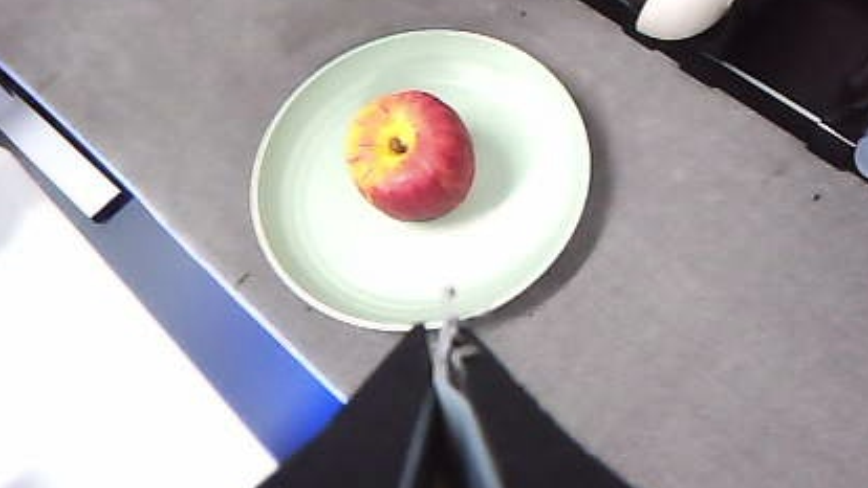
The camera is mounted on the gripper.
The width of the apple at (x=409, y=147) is 68 mm.
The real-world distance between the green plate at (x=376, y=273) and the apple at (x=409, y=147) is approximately 80 mm.
